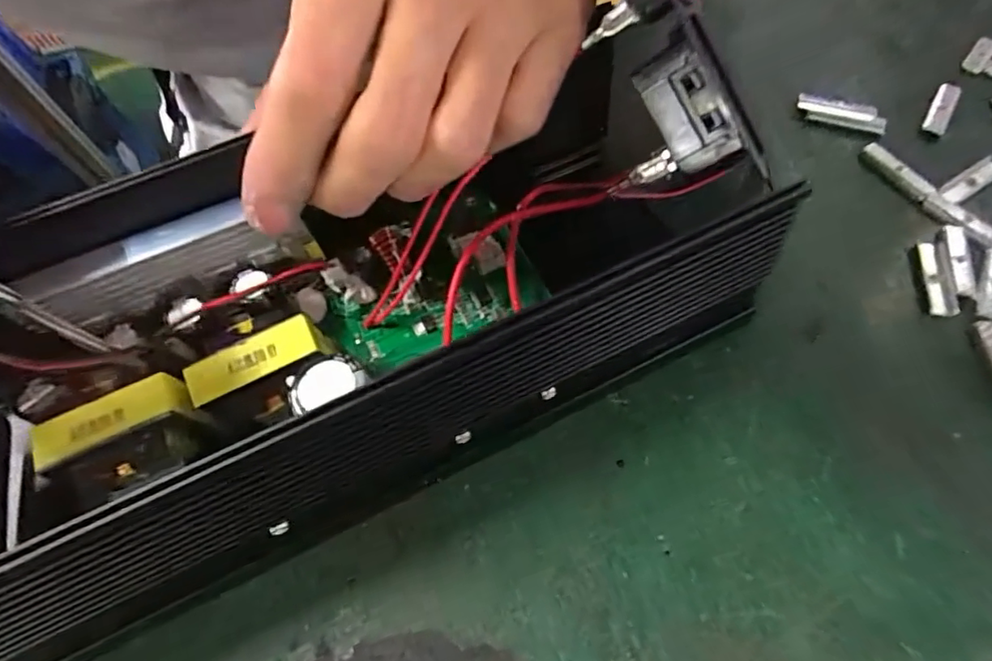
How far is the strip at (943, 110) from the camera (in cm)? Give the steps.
Endpoints: (952, 83), (930, 134)
True span ~ 2.2 cm
Apparent span = sqrt((952 - 930)**2 + (134 - 83)**2) = 56 px
Focal length ~ 560 px
Depth = focal length * true span / apparent span = 560 * 2.2 / 56 = 22.0 cm
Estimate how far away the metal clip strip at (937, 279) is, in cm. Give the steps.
Endpoints: (929, 242), (945, 317)
True span ~ 2.5 cm
Apparent span = sqrt((945 - 929)**2 + (317 - 242)**2) = 77 px
Depth = focal length * true span / apparent span = 560 * 2.5 / 77 = 18.2 cm
